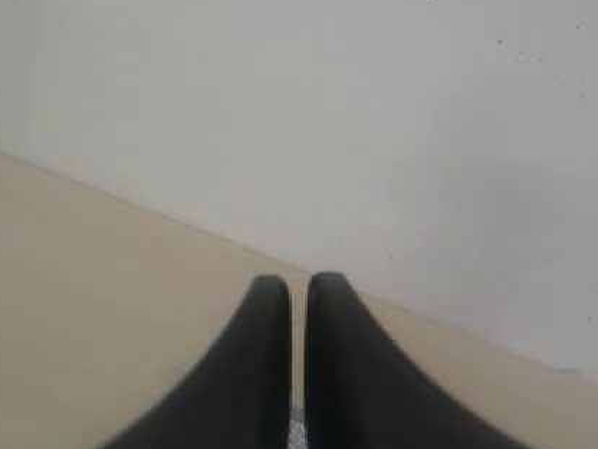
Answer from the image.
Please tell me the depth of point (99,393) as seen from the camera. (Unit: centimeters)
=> That's 46.3 centimeters.
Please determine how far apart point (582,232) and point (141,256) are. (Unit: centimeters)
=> approx 41.0 centimeters
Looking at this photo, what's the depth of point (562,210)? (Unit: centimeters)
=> The camera is 66.6 centimeters from point (562,210).
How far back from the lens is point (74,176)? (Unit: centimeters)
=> Roughly 68.2 centimeters.
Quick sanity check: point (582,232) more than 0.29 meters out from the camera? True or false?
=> True
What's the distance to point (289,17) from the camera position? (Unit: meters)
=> The depth is 0.605 meters.
